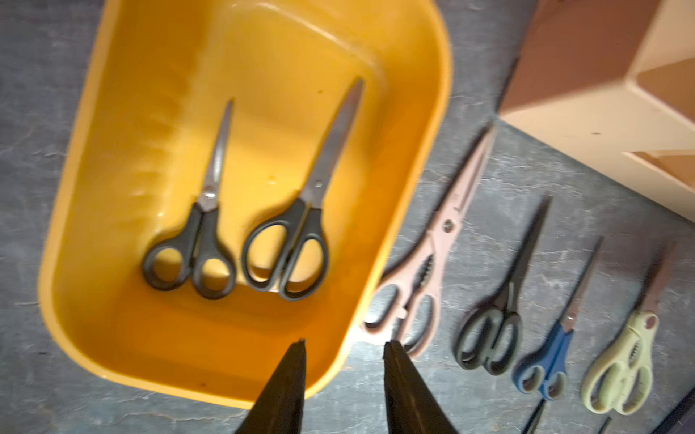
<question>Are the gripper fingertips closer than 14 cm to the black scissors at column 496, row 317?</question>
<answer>nope</answer>
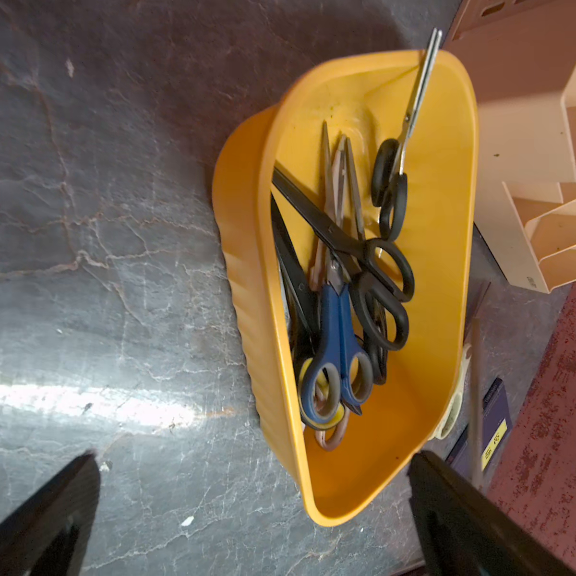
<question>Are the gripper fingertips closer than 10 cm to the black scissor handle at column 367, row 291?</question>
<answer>nope</answer>
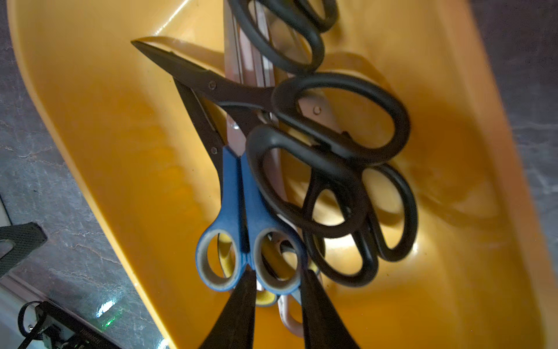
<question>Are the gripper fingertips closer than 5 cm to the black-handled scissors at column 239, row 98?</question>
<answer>nope</answer>
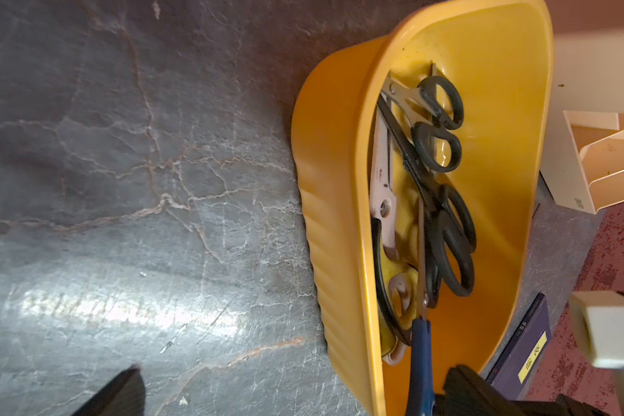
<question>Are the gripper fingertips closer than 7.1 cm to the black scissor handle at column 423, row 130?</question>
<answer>nope</answer>
